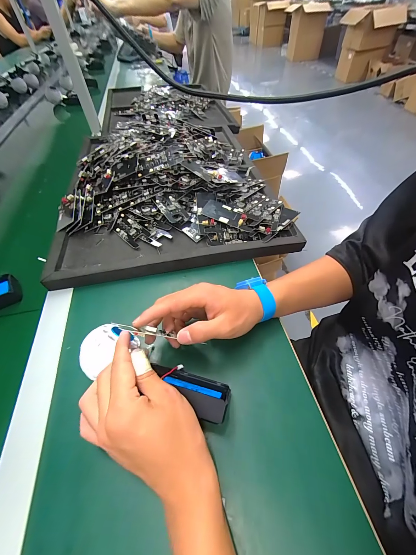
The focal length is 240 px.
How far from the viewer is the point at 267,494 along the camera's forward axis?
0.747 ft

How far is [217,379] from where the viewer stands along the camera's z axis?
29.5cm

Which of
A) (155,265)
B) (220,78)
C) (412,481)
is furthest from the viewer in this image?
(220,78)

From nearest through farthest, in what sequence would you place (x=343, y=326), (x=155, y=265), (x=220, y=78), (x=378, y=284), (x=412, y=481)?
(x=412, y=481)
(x=378, y=284)
(x=155, y=265)
(x=343, y=326)
(x=220, y=78)

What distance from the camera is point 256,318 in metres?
0.287

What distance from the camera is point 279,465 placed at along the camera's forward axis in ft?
0.805

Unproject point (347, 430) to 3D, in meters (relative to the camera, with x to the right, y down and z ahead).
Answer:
(0.200, 0.220, 0.342)

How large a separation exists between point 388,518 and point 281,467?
14.1 centimetres

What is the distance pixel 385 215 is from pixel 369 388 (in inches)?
9.81

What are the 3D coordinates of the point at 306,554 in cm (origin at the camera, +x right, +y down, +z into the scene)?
(8.3, 23.4, 20.1)

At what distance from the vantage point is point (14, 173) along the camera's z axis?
128.5 cm

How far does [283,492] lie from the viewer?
23.0cm

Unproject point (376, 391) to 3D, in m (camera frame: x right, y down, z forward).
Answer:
(0.238, 0.160, 0.335)

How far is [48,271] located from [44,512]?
29.0 cm

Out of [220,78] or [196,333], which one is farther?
[220,78]

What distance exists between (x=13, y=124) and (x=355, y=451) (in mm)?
1601

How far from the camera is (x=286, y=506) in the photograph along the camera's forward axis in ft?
0.731

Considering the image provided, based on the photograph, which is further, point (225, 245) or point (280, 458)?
point (225, 245)

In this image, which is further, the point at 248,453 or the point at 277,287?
the point at 277,287

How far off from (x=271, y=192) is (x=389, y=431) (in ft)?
3.225

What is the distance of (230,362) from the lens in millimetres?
307

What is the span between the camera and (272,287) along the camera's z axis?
0.314 m

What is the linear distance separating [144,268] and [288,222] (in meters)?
0.262
